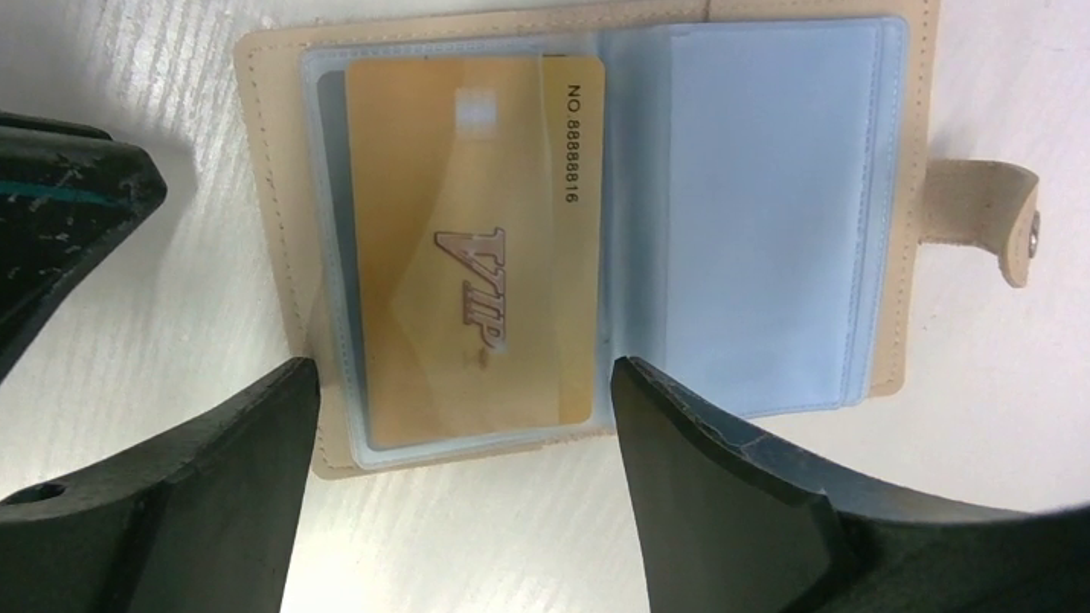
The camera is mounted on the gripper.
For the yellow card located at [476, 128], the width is 5.3 cm.
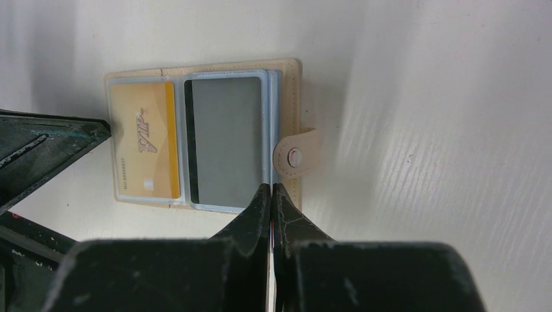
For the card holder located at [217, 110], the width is 10.2 cm.
